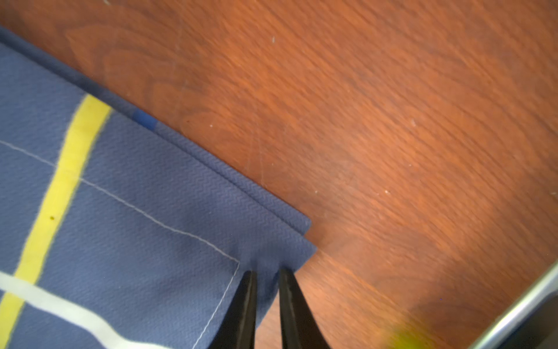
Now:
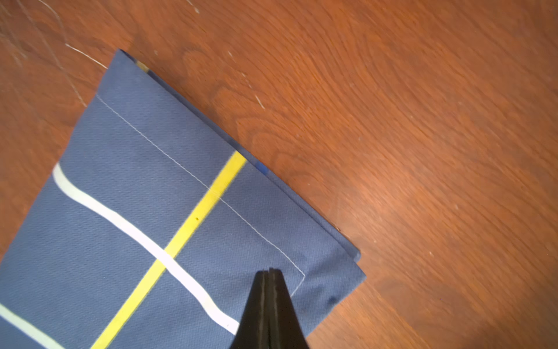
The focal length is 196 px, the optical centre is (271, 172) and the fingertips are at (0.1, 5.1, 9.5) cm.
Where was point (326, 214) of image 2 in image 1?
[245, 167]
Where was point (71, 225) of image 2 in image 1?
out of view
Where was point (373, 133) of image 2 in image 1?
[293, 28]
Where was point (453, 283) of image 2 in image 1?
[415, 223]
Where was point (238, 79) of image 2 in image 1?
out of view
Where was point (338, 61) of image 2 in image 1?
out of view
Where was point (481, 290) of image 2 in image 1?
[445, 224]
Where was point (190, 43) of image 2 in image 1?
out of view
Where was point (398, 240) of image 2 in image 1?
[345, 183]
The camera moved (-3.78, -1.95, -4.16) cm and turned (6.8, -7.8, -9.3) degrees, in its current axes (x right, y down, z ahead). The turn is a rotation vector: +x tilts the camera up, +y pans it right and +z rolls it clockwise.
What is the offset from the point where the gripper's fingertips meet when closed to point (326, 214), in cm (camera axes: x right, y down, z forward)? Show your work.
In image 1: (245, 167)
Lens distortion: small
With the camera's turn undone = (245, 167) rotated by (-6.8, 7.8, 9.3) degrees = (271, 188)
Disparity in x = 271 − 326 = -55 px
Pixels from centre = 271 − 271 = 0 px
Depth = (focal length × move right − pixels from centre × move ahead) / disparity = (196 × (-3.78) − 0 × (-4.16)) / (-55) = (-740.88 − 0) / (-55) = -740.88 / (-55) = 13.5 cm
Right of the camera ≈ 3.8 cm
Down from the camera ≈ 2.7 cm
Offset = (right, down, depth) − fingertips = (3.8, 2.7, 13.5) − (0.1, 5.1, 9.5) = (3.7, -2.4, 4.0) cm
Would closing now pinch that exact spot? no
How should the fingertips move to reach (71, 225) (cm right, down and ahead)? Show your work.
In image 1: out of view, so can't triangulate
Estimated depth ≈ 15.2 cm
Right of the camera ≈ -15.6 cm
Down from the camera ≈ 3.8 cm
Offset = (right, down, depth) − fingertips = (-15.6, 3.8, 15.2) − (0.1, 5.1, 9.5) = (-15.7, -1.3, 5.7) cm
Would closing now pinch that exact spot? no
